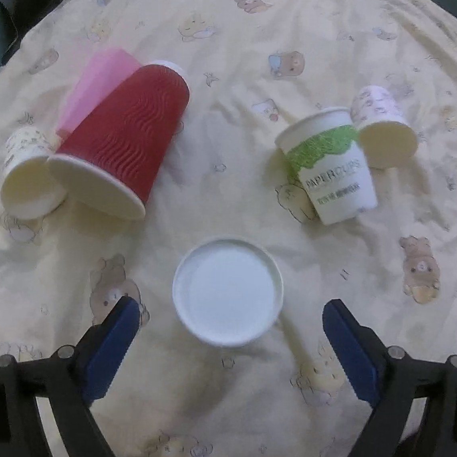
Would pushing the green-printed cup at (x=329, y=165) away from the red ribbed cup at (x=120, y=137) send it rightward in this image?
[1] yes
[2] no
1
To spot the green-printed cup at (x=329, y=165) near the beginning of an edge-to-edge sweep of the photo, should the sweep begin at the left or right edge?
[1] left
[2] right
2
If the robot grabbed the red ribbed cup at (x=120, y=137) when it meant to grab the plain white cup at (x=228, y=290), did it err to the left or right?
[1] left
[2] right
1
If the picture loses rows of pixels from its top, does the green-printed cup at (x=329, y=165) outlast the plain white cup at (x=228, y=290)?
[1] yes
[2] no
2
